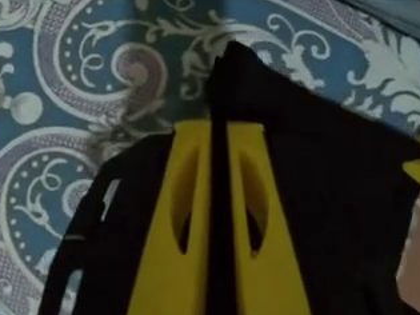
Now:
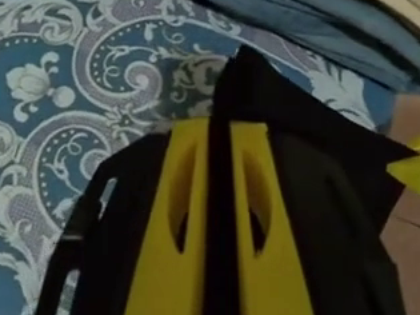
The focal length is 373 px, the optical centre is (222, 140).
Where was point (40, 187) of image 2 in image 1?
[14, 238]
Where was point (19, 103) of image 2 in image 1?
out of view
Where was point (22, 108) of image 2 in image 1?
out of view
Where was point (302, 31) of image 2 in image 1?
out of view
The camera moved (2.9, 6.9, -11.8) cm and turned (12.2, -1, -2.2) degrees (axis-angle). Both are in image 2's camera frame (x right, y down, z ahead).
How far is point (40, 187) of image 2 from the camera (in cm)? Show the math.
Match in image 1: (14, 238)
Lens distortion: too large to triangulate
Estimated depth ≈ 34.4 cm
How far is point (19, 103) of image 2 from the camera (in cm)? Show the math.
Match in image 1: out of view, so can't triangulate
Estimated depth ≈ 35.0 cm
